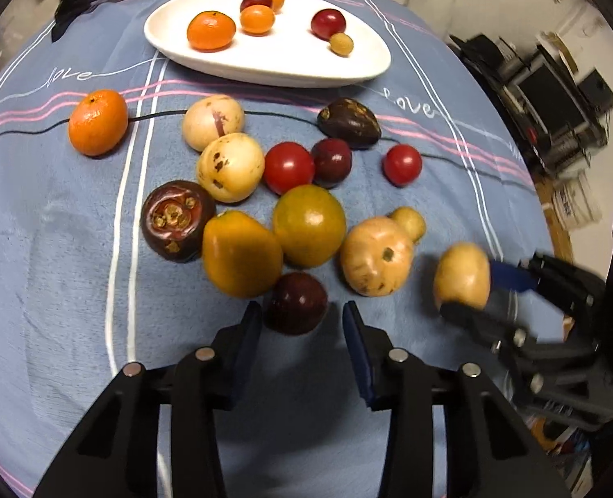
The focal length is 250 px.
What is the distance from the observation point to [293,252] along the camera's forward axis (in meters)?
0.12

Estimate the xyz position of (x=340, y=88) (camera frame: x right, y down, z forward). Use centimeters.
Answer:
(3.2, -14.7, 19.5)

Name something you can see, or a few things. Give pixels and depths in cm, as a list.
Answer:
- white plate (286,71): 13.4 cm
- dark plum (297,303): 11.1 cm

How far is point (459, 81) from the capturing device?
11.37 inches

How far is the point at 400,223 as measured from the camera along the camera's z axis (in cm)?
15.2

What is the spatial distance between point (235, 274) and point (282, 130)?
0.371ft

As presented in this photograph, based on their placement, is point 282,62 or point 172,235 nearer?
point 172,235

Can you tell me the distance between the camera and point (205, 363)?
0.230 ft

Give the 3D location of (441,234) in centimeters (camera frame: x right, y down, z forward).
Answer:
(10.8, -1.1, 18.0)

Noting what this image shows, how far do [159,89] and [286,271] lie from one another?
168mm

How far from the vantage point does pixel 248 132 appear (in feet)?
0.51

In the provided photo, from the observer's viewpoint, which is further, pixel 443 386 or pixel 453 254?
pixel 453 254

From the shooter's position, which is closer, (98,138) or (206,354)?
(206,354)

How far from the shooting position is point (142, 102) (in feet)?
0.45

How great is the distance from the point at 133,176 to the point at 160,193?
1.70 inches

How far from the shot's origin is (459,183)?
0.21 metres

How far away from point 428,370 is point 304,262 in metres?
0.08

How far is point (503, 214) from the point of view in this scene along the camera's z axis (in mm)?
225
